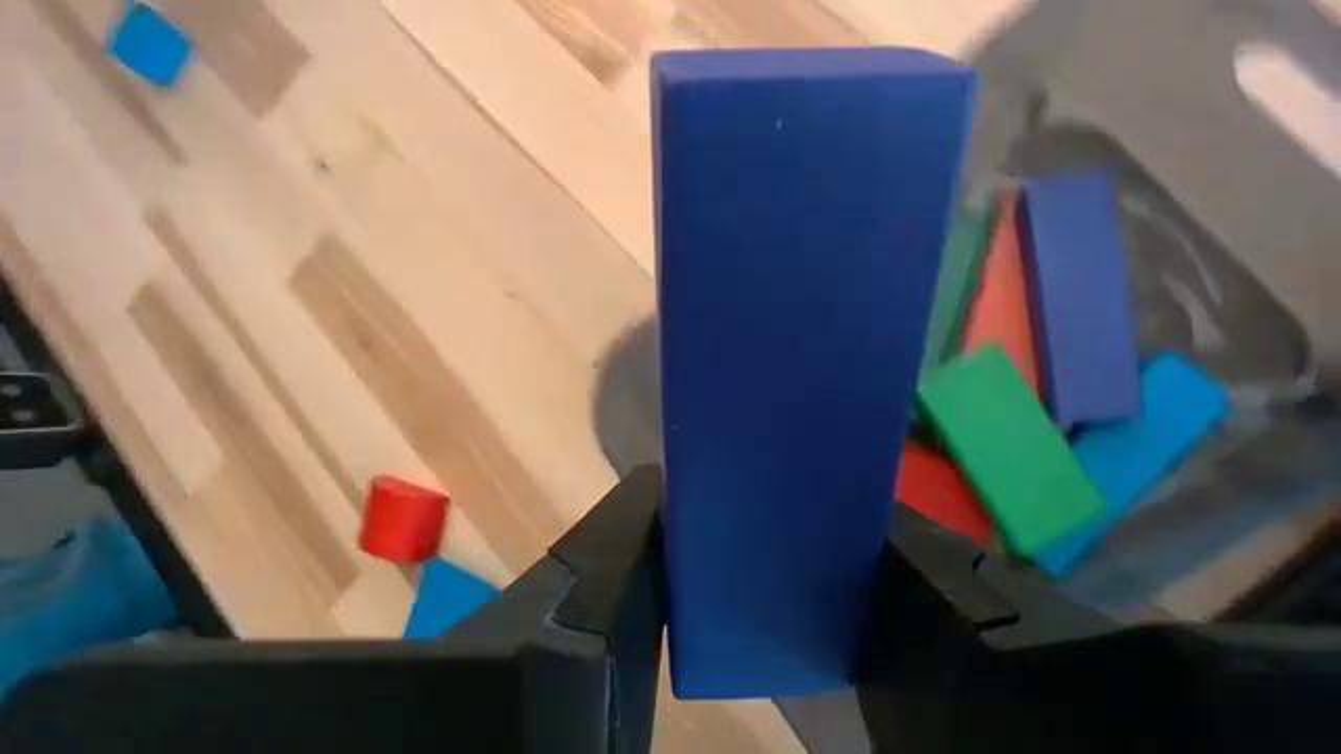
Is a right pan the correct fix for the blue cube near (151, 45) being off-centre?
no
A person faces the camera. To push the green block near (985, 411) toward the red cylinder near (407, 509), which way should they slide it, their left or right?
right
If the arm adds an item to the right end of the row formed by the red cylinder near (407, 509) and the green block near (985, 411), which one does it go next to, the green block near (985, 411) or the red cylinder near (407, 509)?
the green block
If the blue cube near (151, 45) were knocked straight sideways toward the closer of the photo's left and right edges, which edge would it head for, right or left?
left
